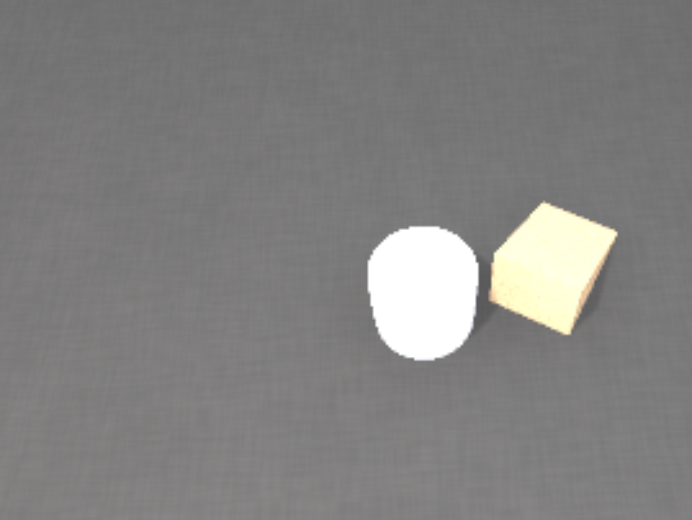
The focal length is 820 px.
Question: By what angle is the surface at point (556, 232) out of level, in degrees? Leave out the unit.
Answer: 33

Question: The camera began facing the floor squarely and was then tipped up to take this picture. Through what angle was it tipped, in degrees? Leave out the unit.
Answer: 32

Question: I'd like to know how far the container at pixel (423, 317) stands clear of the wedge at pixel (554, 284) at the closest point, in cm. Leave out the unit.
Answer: 1.0

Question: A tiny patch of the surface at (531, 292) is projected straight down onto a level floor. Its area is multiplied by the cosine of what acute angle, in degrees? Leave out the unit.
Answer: 90

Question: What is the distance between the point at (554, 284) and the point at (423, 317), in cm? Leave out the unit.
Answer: 7.1

